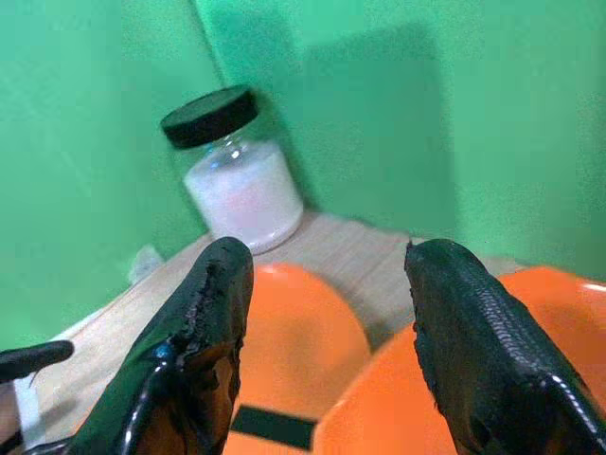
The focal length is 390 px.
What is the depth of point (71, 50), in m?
0.367
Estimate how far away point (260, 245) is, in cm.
41.5
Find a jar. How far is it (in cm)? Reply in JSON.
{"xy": [230, 161], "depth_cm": 37.1}
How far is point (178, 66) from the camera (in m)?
0.416
